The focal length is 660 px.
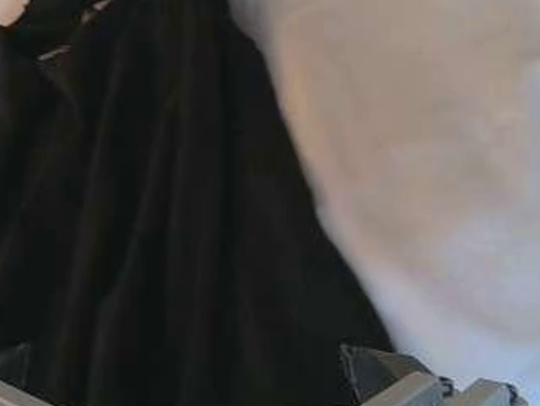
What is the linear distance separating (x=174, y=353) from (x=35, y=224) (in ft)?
0.570

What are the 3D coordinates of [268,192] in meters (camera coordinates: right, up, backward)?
(-0.001, 0.005, -0.316)

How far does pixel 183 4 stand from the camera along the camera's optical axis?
414 mm

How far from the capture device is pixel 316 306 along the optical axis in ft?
0.906

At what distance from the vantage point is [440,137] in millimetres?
289

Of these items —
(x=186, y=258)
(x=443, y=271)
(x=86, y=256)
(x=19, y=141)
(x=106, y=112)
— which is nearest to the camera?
(x=443, y=271)

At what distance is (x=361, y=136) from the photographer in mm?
313

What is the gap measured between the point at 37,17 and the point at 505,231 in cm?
53.3

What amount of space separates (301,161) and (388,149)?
1.78 inches

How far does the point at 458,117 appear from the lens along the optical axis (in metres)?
0.287

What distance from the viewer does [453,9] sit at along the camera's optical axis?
31.2 centimetres

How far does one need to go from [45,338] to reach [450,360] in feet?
0.771

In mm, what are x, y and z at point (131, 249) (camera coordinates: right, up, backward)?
(-72, -24, -335)

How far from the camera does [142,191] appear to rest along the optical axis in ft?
1.263

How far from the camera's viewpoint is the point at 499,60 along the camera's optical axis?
0.286m

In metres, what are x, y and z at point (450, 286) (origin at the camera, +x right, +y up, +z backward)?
(0.066, -0.031, -0.258)

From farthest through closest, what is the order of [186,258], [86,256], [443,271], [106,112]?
1. [106,112]
2. [86,256]
3. [186,258]
4. [443,271]

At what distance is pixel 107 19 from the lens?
51.7 cm

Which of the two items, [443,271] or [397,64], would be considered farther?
[397,64]

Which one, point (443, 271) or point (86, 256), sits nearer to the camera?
point (443, 271)

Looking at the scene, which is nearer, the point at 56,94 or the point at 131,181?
the point at 131,181

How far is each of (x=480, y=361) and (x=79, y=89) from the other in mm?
347

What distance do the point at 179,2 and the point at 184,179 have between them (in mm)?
153
